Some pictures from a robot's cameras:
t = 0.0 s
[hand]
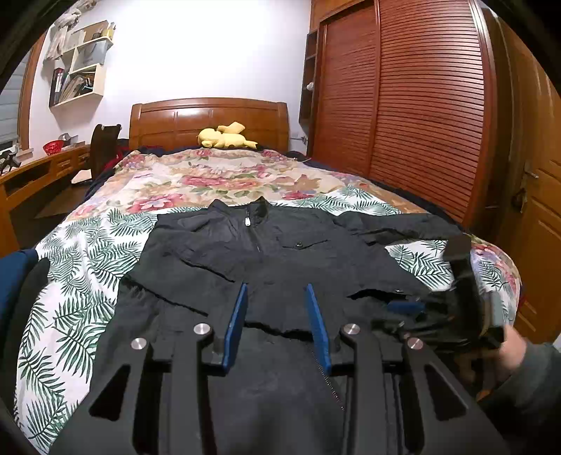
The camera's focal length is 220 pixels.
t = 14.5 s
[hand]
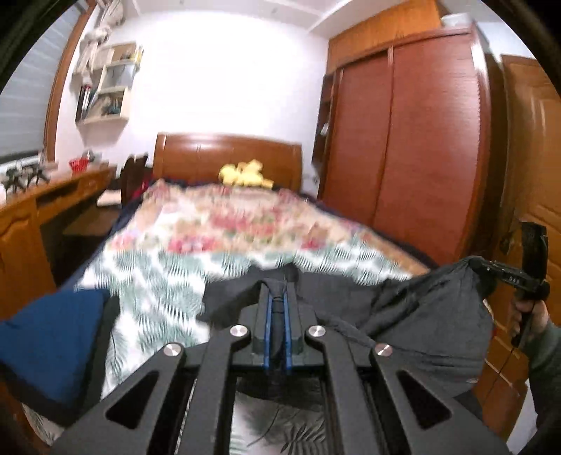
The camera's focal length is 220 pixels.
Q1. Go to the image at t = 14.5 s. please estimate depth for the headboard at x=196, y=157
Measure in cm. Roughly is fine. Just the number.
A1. 180

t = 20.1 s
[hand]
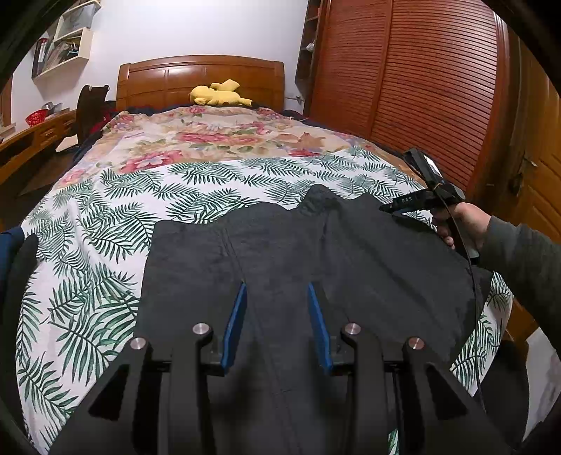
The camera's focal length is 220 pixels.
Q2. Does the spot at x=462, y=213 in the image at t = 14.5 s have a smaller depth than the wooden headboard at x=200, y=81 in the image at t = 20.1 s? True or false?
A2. true

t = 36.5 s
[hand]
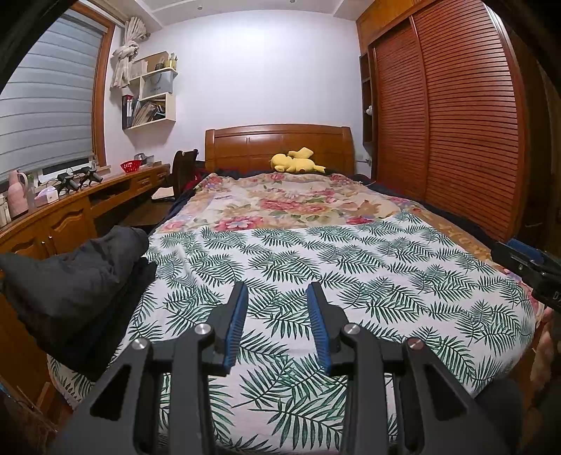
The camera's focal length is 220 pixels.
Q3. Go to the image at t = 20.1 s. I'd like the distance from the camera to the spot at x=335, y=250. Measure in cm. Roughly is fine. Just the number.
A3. 27

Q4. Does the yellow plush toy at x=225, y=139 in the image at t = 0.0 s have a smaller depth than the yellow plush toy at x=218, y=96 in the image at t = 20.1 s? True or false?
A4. false

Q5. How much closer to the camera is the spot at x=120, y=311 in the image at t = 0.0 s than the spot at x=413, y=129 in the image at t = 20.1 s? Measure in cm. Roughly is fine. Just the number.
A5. 60

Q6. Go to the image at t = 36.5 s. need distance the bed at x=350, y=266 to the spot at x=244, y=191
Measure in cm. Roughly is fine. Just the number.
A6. 109

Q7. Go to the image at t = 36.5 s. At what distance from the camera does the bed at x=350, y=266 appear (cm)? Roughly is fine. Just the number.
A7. 58

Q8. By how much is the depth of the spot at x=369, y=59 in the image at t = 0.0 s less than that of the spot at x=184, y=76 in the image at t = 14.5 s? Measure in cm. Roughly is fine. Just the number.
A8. 61

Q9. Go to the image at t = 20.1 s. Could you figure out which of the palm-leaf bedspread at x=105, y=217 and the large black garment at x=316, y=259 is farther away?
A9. palm-leaf bedspread

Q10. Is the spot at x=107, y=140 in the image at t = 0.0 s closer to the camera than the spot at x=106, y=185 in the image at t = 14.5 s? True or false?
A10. true

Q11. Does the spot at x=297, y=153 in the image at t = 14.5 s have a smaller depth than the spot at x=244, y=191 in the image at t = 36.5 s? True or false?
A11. false

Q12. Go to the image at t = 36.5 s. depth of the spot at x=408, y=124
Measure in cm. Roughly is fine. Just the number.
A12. 116

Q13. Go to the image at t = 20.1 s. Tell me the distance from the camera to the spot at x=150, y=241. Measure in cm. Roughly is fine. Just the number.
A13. 29

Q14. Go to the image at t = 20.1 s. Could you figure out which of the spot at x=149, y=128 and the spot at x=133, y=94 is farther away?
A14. spot at x=133, y=94

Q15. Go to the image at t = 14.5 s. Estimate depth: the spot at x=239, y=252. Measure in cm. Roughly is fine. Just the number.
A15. 84

